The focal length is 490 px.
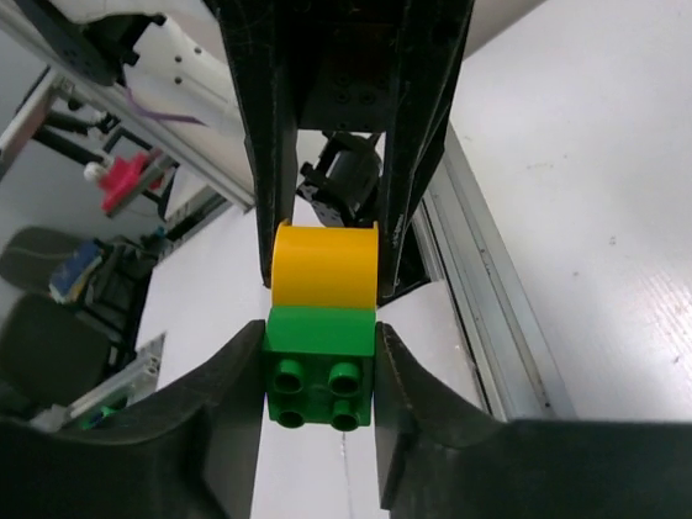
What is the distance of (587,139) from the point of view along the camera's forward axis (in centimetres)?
48.0

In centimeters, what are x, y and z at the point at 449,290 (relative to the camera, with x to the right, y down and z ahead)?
(10.5, 3.2, 49.5)

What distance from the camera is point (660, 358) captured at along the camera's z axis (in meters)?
0.341

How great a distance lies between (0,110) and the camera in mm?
2184

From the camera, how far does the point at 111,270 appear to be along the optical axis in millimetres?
2582

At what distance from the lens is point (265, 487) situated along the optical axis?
1.691ft

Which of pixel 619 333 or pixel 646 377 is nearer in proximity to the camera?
pixel 646 377

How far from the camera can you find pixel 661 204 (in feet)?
1.309

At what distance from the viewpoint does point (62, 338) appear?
1.985 m

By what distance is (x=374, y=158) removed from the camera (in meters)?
0.507

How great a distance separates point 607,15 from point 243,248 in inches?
23.51

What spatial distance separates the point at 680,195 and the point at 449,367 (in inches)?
9.32

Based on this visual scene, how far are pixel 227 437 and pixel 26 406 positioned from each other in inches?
94.29

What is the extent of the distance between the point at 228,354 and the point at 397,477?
0.048 m

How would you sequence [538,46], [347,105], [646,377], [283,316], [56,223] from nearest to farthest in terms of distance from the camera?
[283,316] → [347,105] → [646,377] → [538,46] → [56,223]

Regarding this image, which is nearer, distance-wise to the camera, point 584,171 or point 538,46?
point 584,171

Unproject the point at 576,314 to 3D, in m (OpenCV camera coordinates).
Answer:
(0.189, 0.046, 0.397)

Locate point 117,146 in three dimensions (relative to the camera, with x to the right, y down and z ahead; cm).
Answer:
(-86.7, -43.1, 182.3)

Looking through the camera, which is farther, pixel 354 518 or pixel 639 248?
pixel 354 518

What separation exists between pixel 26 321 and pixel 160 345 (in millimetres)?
1409

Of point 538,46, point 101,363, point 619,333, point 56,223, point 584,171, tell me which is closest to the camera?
point 619,333

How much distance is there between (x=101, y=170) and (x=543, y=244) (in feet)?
4.320

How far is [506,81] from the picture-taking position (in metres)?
0.606
